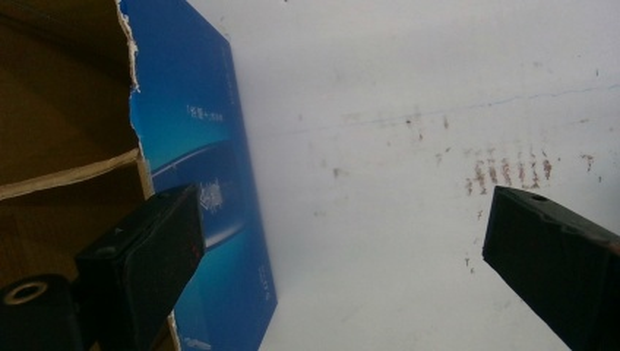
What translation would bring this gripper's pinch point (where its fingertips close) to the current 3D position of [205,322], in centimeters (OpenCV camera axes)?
(-6.4, 6.8, 4.9)

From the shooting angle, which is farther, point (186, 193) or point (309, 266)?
point (309, 266)

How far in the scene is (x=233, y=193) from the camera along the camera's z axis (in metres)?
0.230

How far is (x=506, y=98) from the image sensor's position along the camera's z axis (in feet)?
0.878

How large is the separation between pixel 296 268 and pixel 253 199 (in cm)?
7.9

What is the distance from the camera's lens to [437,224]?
28.6 centimetres

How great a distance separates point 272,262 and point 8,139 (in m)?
0.212

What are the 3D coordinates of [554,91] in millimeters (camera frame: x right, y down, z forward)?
(205, -71, 264)

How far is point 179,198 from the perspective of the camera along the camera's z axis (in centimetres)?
8.2

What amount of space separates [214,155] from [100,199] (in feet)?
0.315

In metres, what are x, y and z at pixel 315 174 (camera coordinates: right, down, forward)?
(0.004, -0.001, 0.290)

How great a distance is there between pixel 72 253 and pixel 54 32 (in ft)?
0.473

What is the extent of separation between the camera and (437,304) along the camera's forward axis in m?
0.296

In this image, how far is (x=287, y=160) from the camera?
0.952 ft

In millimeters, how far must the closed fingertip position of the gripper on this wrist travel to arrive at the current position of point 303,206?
183

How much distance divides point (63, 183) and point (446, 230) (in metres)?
0.278

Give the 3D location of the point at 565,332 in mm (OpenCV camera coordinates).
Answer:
(54, 33, 67)

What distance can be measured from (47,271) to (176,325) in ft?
0.340

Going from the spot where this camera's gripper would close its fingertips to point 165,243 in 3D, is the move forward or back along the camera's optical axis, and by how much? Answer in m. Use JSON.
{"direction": "back", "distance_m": 0.040}

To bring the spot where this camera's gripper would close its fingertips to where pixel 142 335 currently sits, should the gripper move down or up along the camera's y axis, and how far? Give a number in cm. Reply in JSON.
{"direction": "down", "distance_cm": 2.5}

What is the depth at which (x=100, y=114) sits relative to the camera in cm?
24.3

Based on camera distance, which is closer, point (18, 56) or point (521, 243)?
point (521, 243)

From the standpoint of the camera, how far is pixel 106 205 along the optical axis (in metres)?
0.231

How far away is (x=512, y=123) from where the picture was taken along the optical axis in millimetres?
270

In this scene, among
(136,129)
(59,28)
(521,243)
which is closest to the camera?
(521,243)

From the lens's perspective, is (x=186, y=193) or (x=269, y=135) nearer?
(x=186, y=193)

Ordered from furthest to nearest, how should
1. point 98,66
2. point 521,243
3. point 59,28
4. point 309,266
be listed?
point 309,266, point 98,66, point 59,28, point 521,243
